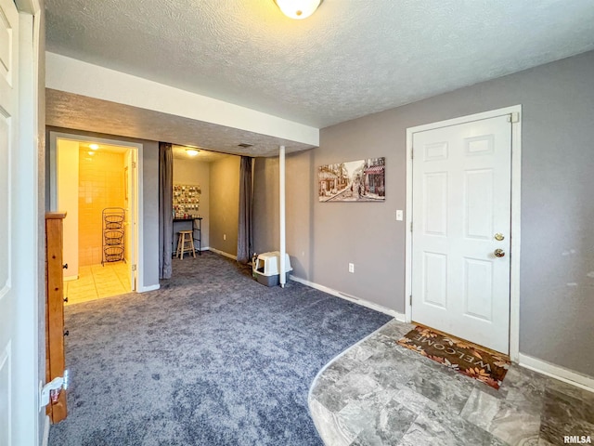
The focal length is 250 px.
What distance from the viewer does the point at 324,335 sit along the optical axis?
8.11 feet

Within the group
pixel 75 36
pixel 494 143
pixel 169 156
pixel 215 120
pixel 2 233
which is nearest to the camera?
pixel 2 233

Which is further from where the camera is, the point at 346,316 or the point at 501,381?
the point at 346,316

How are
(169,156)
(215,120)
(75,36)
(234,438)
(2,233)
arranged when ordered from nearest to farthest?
(2,233) → (234,438) → (75,36) → (215,120) → (169,156)

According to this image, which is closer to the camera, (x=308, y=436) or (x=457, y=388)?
(x=308, y=436)

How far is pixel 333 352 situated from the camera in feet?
7.22

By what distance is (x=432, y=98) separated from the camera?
253cm

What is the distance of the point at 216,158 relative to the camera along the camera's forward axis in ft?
20.7

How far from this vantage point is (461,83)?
2.25 meters

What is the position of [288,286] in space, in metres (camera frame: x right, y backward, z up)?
(-0.14, -3.93, -0.99)

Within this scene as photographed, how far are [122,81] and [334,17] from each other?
1.80 meters

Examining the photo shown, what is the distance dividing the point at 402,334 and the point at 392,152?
1.94 meters

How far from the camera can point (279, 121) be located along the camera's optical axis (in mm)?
3178

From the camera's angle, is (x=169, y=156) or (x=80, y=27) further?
(x=169, y=156)

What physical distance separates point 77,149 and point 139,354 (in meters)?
3.83

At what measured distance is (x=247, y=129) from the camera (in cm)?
287

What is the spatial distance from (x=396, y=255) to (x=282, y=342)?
1567mm

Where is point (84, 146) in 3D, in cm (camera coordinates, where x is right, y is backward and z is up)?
(-386, -459, 139)

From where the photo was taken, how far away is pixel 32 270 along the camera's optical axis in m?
1.05

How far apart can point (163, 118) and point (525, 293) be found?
3.57 metres

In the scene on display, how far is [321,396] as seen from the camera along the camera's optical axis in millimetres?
1700

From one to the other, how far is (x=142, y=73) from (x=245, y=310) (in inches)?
101

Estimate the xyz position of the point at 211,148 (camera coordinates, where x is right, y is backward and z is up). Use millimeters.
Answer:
(-1308, -3838, 1138)
